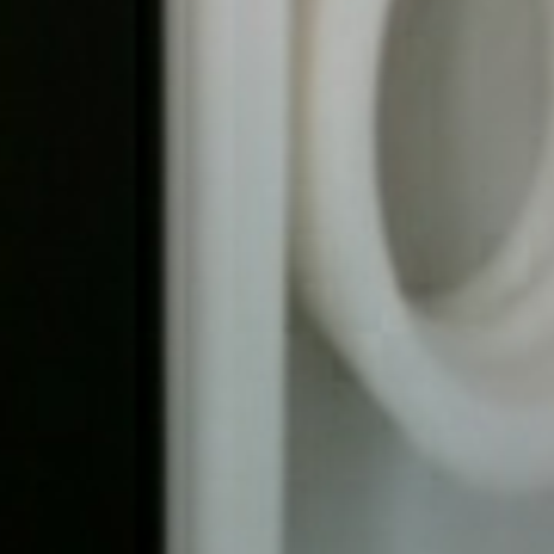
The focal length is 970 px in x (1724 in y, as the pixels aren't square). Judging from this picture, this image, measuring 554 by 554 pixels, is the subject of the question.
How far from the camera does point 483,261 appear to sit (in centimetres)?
10.4

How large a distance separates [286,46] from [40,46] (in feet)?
0.07

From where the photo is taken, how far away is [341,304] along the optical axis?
0.249 ft

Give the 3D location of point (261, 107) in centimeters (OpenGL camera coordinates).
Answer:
(-0.1, 0.7, -7.4)

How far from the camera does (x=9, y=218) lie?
0.08m

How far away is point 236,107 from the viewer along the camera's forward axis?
7.4 centimetres

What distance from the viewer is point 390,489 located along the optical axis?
104 mm

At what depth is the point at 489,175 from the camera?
0.10 metres

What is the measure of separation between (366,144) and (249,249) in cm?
1.0

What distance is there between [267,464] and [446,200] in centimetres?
3.5

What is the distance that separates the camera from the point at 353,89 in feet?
0.25

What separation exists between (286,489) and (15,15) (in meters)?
0.04

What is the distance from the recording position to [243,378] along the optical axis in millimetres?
75

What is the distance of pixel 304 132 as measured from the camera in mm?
77

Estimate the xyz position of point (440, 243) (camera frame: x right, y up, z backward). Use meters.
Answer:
(0.017, 0.002, -0.103)

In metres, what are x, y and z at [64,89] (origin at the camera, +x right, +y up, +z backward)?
(-0.018, 0.009, -0.083)

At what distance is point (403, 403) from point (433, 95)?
1.22 inches
